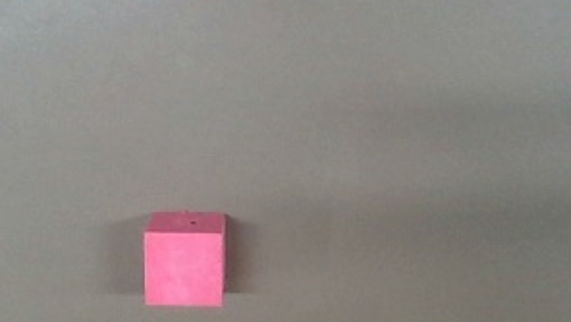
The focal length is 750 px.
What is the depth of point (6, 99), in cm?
61.4
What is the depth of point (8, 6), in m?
0.60
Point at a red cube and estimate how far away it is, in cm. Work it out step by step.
Location: (188, 261)
Endpoints: (183, 304), (186, 212)
Span in the image = sqrt((186 - 183)^2 + (304 - 212)^2) = 92 px
Real span: about 7.4 cm
Depth = focal length * real span / span in the image = 750 * 7.4 / 92 = 60.3 cm
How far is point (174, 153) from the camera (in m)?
0.62
